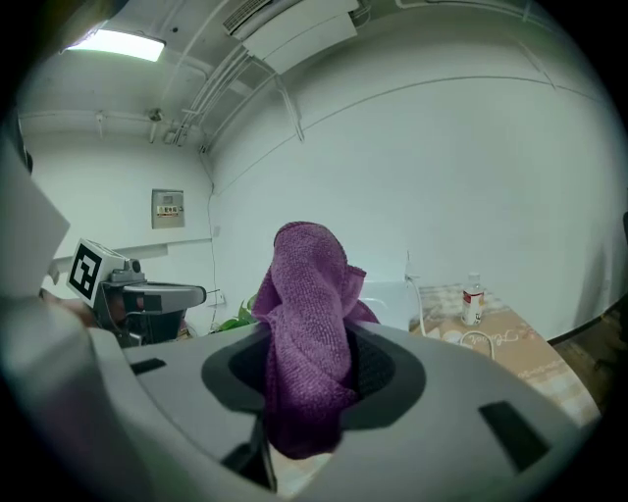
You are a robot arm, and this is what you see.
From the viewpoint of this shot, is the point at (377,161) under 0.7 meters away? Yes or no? no
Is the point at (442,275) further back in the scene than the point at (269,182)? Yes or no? no
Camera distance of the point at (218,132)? That's 1.688 meters.
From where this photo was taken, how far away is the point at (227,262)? Approximately 1.971 meters.
